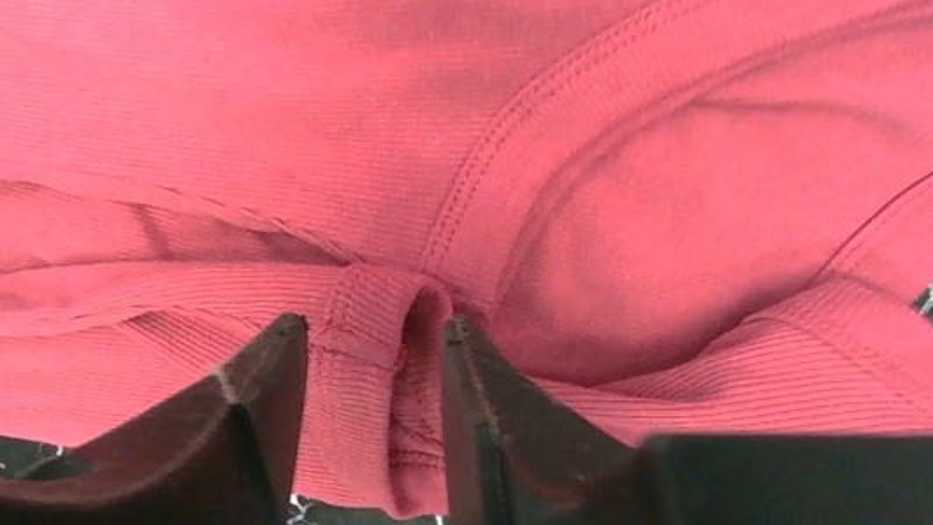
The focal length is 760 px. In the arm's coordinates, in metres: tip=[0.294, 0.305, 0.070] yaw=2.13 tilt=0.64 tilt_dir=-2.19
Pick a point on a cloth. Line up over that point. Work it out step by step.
Cloth: pixel (58, 143)
Going straight down, the gripper lands at: (404, 285)
Error right in the picture: about -0.100 m
Error up in the picture: about 0.026 m
Picture right, in the arm's axes = (cos(yaw), sin(yaw)) = (cos(2.13), sin(2.13)) = (-0.531, 0.848)
Picture up, in the arm's axes = (-sin(yaw), cos(yaw)) = (-0.848, -0.531)
Move = error right * picture right + error up * picture up = -0.100 * (-0.531, 0.848) + 0.026 * (-0.848, -0.531) = (0.031, -0.099) m
Goal = tip + move = (0.294, 0.305) + (0.031, -0.099) = (0.325, 0.206) m
Length of the move = sqrt(0.031^2 + (-0.099)^2) = 0.104 m
Lined up already (within 0.02 m)? 0.104 >= 0.02, so no
